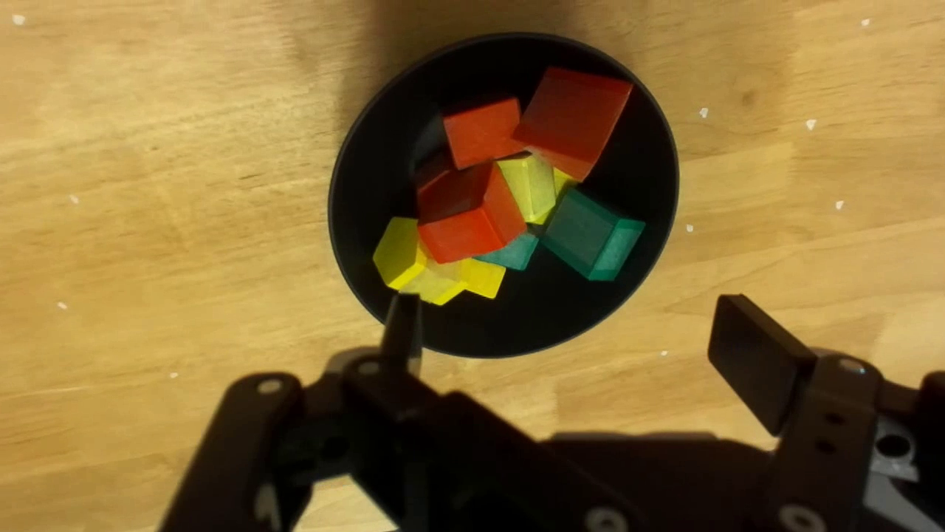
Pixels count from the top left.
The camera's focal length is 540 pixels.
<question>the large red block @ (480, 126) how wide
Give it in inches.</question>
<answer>1.4 in.</answer>
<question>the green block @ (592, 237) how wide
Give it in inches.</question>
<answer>1.8 in.</answer>
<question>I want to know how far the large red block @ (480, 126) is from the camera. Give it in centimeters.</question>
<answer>26.2 cm.</answer>
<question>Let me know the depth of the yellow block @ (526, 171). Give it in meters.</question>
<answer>0.272 m.</answer>
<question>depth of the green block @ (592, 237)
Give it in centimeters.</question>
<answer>28.8 cm.</answer>
